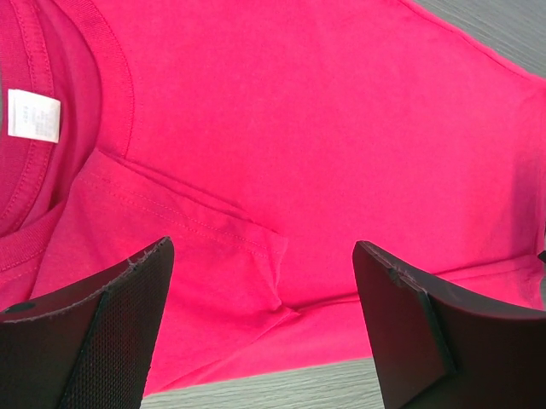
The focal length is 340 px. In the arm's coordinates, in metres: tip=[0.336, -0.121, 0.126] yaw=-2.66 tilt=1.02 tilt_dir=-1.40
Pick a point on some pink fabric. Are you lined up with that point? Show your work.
Pink fabric: at (268, 134)
Where the gripper would land, going straight down: (203, 240)
Error right in the picture ≈ 0.052 m
Error up in the picture ≈ 0.084 m
Picture right, in the arm's axes = (cos(yaw), sin(yaw)) = (cos(-2.66), sin(-2.66)) = (-0.886, -0.463)
Picture up, in the arm's axes = (-sin(yaw), cos(yaw)) = (0.463, -0.886)
Move = error right · picture right + error up · picture up = 0.052 · (-0.886, -0.463) + 0.084 · (0.463, -0.886) = (-0.007, -0.099) m
Goal = tip + move = (0.336, -0.121) + (-0.007, -0.099) = (0.329, -0.220) m
Length of the move = √((-0.007)² + (-0.099)²) = 0.099 m
Lined up (within 0.02 m)? 0.099 ≥ 0.02, so no
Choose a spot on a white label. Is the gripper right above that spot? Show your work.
White label: at (32, 112)
Where the gripper would land, going straight down: (203, 240)
Error right in the picture ≈ -0.102 m
Error up in the picture ≈ 0.073 m
Picture right, in the arm's axes = (cos(yaw), sin(yaw)) = (cos(-2.66), sin(-2.66)) = (-0.886, -0.463)
Picture up, in the arm's axes = (-sin(yaw), cos(yaw)) = (0.463, -0.886)
Move = error right · picture right + error up · picture up = -0.102 · (-0.886, -0.463) + 0.073 · (0.463, -0.886) = (0.124, -0.017) m
Goal = tip + move = (0.336, -0.121) + (0.124, -0.017) = (0.460, -0.138) m
Length of the move = √(0.124² + (-0.017)²) = 0.125 m
Lined up (within 0.02 m)? 0.125 ≥ 0.02, so no
